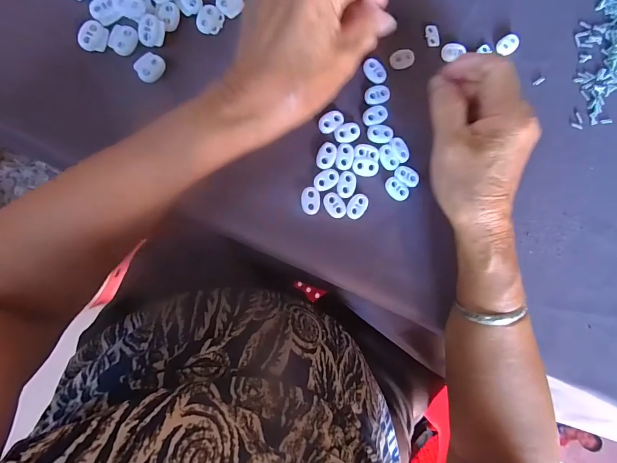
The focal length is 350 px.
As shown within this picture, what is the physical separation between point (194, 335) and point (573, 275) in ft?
1.177

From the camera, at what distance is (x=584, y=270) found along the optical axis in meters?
0.345

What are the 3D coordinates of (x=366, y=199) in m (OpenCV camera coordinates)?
(0.049, -0.027, 0.301)

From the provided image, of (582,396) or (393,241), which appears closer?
(393,241)

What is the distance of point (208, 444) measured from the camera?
19.0 centimetres

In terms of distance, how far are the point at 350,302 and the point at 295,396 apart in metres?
0.147

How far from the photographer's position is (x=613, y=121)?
0.350 meters

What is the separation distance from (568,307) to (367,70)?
0.979 feet

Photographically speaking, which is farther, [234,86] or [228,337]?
[228,337]

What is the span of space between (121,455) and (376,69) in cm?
31.8

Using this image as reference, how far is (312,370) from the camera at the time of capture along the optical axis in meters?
0.290

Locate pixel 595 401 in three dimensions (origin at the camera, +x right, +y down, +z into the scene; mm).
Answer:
(290, 171, 356)

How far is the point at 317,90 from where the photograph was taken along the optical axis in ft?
0.692

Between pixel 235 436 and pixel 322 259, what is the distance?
14.5cm

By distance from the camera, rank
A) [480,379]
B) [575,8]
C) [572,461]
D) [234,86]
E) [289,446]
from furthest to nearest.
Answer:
[572,461], [575,8], [480,379], [289,446], [234,86]

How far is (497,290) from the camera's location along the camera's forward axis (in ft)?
0.861

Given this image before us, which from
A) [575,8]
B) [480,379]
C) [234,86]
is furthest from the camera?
[575,8]

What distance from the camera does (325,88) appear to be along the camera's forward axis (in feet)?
0.706

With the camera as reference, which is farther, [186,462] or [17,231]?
[17,231]

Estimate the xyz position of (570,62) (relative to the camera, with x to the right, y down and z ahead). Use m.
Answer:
(0.256, -0.165, 0.344)

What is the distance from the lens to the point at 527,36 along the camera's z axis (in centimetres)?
33.7

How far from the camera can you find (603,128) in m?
0.351

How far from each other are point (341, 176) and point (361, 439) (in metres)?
0.212
